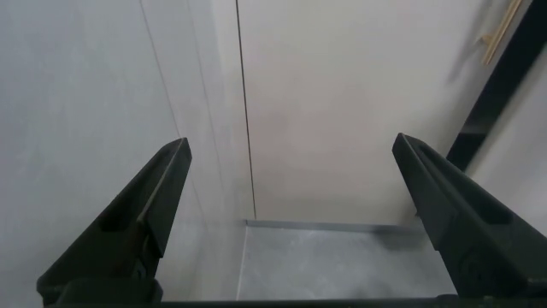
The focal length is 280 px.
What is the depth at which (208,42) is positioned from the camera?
36.4 centimetres

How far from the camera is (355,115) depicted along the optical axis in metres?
0.500

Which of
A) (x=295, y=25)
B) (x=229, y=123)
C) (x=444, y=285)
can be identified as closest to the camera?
(x=295, y=25)

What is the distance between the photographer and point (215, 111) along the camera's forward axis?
1.358 feet

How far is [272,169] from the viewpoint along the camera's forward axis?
605 mm

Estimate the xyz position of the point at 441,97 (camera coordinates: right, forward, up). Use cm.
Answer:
(29.2, 47.3, 10.2)

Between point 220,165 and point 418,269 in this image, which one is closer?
point 220,165

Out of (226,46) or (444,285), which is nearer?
(226,46)

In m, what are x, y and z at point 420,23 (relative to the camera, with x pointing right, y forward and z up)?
(0.210, 0.386, 0.188)

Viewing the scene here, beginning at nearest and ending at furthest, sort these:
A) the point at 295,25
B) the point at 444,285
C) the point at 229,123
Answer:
the point at 295,25 → the point at 229,123 → the point at 444,285

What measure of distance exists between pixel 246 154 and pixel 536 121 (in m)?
0.550

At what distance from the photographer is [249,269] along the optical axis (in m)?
0.746

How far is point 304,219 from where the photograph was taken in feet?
2.386

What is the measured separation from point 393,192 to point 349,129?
22.6cm

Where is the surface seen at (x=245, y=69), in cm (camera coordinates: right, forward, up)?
(-4.2, 44.3, 14.0)

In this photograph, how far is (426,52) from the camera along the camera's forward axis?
0.417 m

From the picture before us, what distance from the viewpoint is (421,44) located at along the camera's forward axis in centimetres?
40.8

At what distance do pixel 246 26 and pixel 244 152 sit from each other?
9.88 inches

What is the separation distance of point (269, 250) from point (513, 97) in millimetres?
643

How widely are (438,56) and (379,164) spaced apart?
235 mm

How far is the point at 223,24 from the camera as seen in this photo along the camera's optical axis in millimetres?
391

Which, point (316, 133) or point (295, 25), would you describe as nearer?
point (295, 25)

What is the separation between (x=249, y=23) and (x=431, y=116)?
1.175 ft
